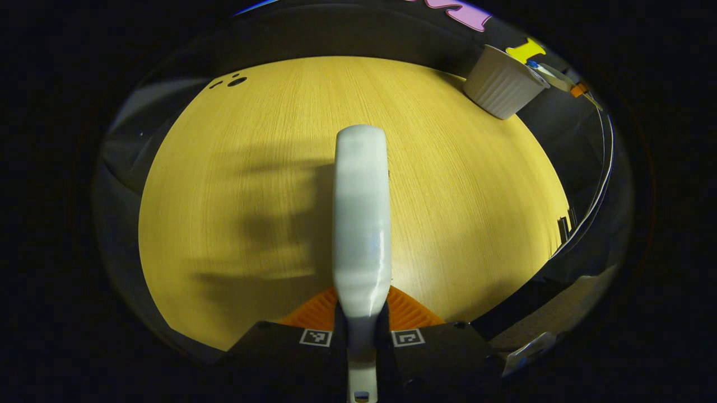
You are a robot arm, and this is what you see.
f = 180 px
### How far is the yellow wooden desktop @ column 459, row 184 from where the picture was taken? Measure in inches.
8.7 in.

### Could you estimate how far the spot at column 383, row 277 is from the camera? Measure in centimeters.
9.0 cm.

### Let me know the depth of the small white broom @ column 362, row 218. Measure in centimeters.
10.0 cm.

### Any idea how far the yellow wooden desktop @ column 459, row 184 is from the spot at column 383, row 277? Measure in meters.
0.200 m.

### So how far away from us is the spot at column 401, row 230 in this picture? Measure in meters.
0.192 m.

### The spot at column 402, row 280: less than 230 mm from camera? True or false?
True.

